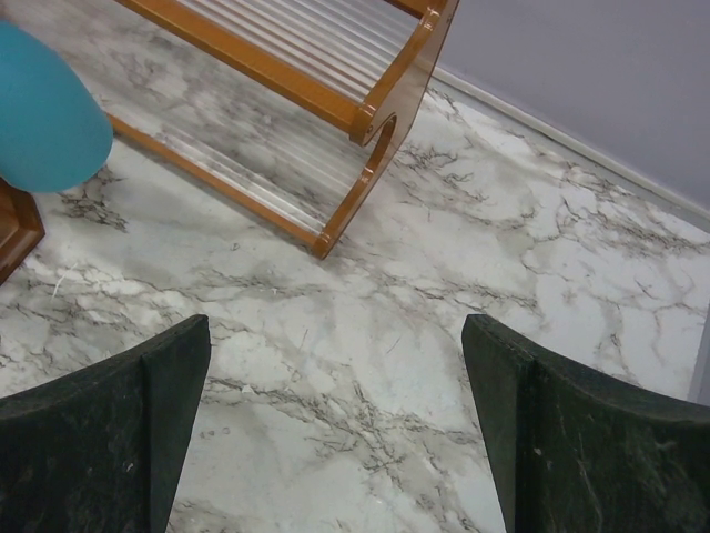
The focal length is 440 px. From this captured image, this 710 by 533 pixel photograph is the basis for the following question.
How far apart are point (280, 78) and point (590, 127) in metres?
0.383

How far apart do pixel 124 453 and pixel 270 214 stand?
326 mm

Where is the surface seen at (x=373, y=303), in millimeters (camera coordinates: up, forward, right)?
(-33, 417, 15)

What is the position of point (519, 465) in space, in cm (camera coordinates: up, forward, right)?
(-4.6, 10.1, 3.8)

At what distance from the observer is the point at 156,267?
40.3 centimetres

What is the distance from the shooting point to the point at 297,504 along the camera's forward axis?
35.3 centimetres

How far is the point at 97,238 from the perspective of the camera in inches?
15.95

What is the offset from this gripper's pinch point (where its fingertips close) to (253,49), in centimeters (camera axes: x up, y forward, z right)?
(17.1, 15.3, -6.5)

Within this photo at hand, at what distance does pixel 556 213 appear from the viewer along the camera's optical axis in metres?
0.476

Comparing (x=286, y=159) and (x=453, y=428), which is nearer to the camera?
(x=453, y=428)

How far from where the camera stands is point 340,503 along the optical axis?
357 millimetres

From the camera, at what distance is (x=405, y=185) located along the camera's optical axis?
1.523 feet

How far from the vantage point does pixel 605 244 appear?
1.543 feet

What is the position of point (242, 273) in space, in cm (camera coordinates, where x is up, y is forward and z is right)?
(-0.5, 41.1, -10.8)

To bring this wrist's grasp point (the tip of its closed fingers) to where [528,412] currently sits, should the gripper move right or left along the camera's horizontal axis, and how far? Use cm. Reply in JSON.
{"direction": "right", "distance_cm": 4.5}

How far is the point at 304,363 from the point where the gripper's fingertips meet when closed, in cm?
25.4

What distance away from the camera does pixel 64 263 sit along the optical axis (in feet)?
1.292

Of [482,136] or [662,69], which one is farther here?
[482,136]

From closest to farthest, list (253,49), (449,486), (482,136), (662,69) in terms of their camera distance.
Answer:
(253,49) < (449,486) < (662,69) < (482,136)

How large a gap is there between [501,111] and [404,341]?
30.4 centimetres

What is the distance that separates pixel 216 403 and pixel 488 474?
243mm

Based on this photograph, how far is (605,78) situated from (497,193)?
0.515ft

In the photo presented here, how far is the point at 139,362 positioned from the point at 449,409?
1.112 feet

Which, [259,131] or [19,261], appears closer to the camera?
[19,261]

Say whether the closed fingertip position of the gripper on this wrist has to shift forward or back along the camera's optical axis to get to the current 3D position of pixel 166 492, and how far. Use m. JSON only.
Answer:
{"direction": "back", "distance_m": 0.037}

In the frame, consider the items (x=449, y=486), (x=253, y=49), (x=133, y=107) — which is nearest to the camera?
(x=253, y=49)

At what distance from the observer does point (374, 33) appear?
340mm
